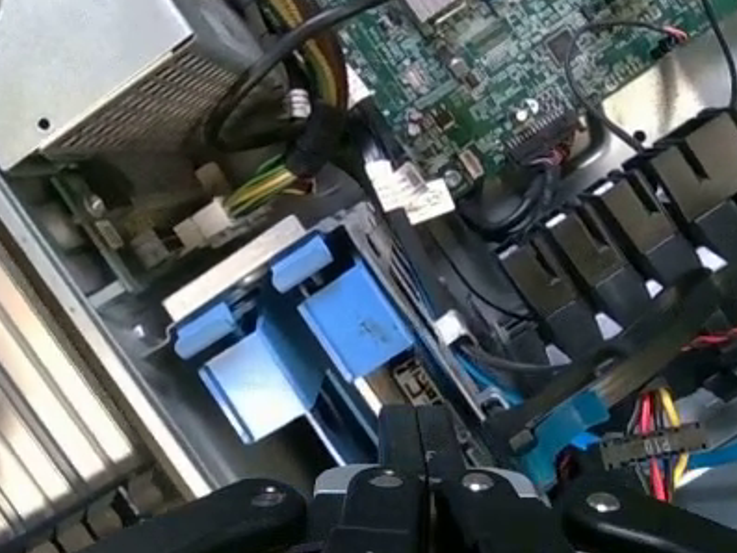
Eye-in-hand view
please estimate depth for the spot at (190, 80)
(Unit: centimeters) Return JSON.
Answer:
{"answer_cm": 21.5}
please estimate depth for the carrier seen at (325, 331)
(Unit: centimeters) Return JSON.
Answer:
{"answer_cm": 20.0}
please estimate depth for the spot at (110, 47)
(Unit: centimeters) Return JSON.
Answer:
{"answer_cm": 18.0}
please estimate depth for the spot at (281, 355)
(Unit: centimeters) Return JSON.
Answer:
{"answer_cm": 20.6}
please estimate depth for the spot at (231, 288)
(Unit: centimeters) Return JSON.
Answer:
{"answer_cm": 20.4}
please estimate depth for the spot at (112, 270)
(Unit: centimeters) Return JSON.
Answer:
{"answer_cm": 21.3}
